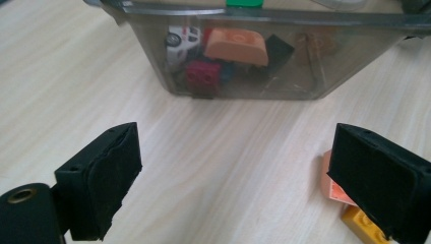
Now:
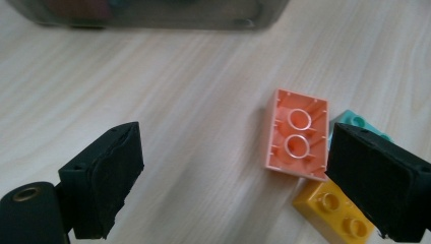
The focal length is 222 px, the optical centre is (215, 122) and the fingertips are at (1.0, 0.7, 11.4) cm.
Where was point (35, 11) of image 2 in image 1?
[168, 85]
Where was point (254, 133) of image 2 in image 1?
[316, 172]
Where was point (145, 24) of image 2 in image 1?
[239, 94]
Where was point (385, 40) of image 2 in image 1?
[405, 105]
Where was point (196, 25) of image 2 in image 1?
[273, 95]
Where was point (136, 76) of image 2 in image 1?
[239, 132]
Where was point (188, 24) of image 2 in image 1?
[267, 94]
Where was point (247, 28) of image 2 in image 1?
[306, 98]
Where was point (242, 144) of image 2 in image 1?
[308, 179]
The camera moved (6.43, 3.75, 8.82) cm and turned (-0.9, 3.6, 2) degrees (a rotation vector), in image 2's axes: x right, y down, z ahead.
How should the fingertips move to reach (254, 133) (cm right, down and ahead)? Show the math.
Same point in image 1: (316, 172)
Lens distortion: small
Without the rotation = (316, 172) rotated by (0.9, -3.6, -2) degrees = (301, 164)
Shift in x = 301 - 254 = 47 px
Pixels from centre = 301 - 215 = 86 px
Depth = (focal length * move right - pixels from centre * move ahead) / shift = (222 * 6.43 - 86 * 8.82) / 47 = (1427.46 - 758.52) / 47 = 668.94 / 47 = 14.2 cm
Right of the camera = (x - centre x) * depth / focal length = (254 - 215) * 14.2 / 222 = 2.5 cm
Down from the camera = (y - centre y) * depth / focal length = (133 - 122) * 14.2 / 222 = 0.7 cm
Offset = (right, down, depth) - fingertips = (2.5, 0.7, 14.2) - (1.0, 0.7, 11.4) = (1.5, 0.0, 2.8) cm
Is that point where the fingertips would close? no
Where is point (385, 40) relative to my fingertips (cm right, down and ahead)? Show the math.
Same point in image 1: (405, 105)
Lens distortion: small
Without the rotation = (405, 105) rotated by (0.9, -3.6, -2) degrees = (382, 96)
Shift in y = 96 - 40 = 56 px
Pixels from centre = 96 - 122 = -26 px
Depth = (focal length * move down - pixels from centre * move ahead) / shift = (222 * 3.75 - (-26) * 8.82) / 56 = (832.5 - (-229.32)) / 56 = 1061.82 / 56 = 19.0 cm
Right of the camera ~ 14.8 cm
Down from the camera ~ -7.1 cm
Offset = (right, down, depth) - fingertips = (14.8, -7.1, 19.0) - (1.0, 0.7, 11.4) = (13.8, -7.8, 7.6) cm
Is that point where the fingertips would close? no
